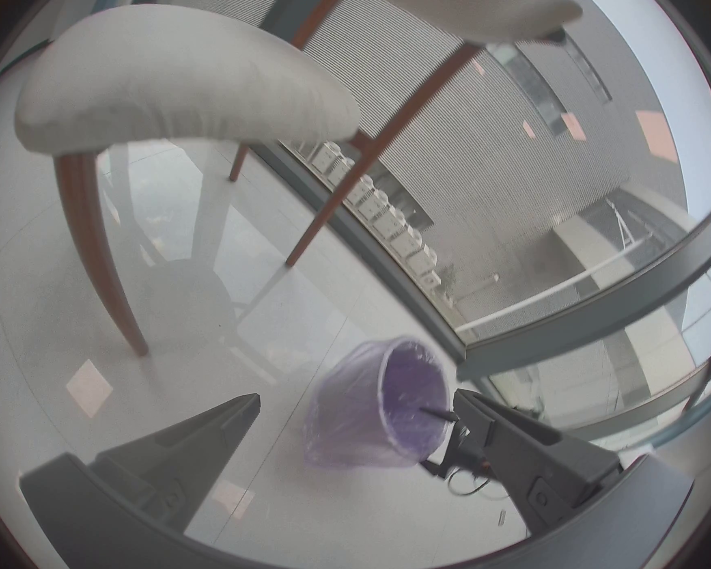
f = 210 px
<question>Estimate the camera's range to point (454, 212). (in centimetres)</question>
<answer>65.2 cm</answer>
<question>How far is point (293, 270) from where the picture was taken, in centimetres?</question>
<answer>58.6 cm</answer>
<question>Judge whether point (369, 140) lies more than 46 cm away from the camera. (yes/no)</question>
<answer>No</answer>
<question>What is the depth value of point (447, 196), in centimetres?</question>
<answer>63.1 cm</answer>
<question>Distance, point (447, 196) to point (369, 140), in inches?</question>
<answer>17.3 in</answer>
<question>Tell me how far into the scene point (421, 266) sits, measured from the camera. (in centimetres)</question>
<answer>81.7 cm</answer>
